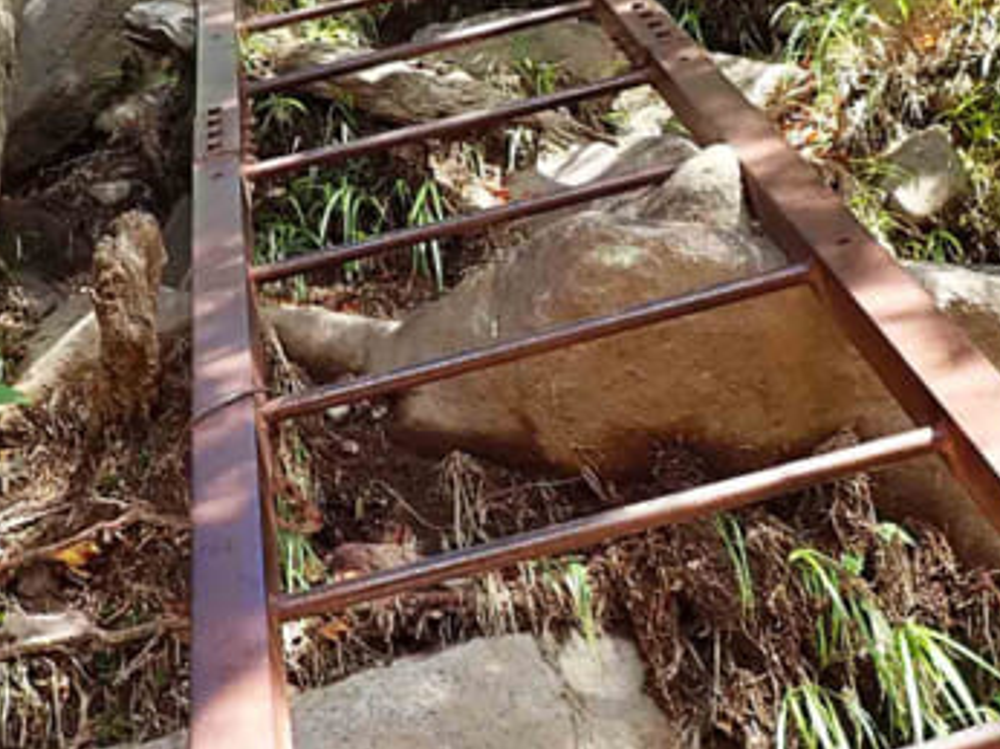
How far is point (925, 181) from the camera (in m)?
3.090
